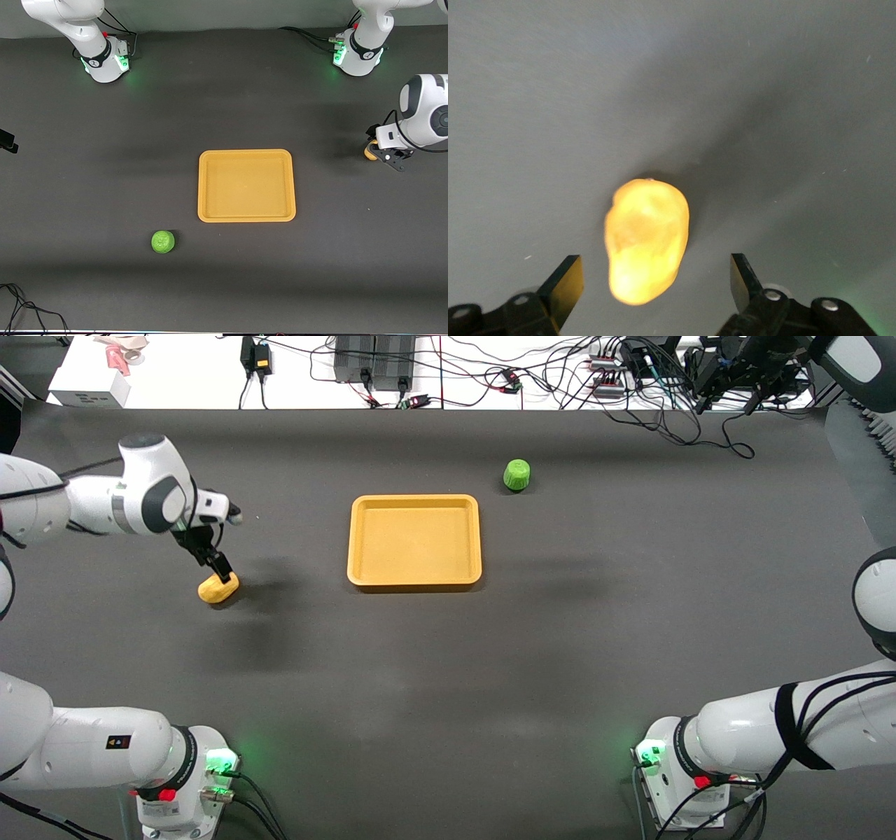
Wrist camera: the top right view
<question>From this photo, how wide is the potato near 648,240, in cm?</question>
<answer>5.9 cm</answer>
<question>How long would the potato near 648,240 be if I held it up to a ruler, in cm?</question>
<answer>9.0 cm</answer>
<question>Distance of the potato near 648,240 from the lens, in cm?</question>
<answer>17.9 cm</answer>
